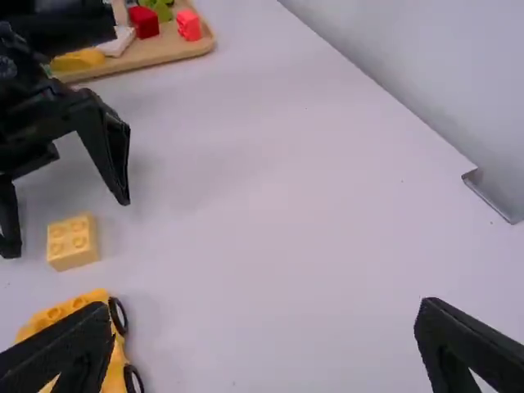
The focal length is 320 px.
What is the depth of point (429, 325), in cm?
8.8
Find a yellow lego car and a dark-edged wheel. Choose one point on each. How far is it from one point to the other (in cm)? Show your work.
Yellow lego car: at (123, 378), depth ≈ 18.4 cm
Dark-edged wheel: at (119, 317), depth ≈ 21.7 cm
Offset in the image plane ≈ 2.9 cm
Depth offset = 21.7 − 18.4 = 3.3 cm
Distance = √(offset in the image plane² + depth offset²) = √(2.9² + 3.3²) = 4.4 cm
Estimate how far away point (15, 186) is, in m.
0.308
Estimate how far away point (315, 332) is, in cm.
23.1
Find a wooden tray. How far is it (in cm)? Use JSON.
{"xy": [168, 47], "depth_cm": 46.5}
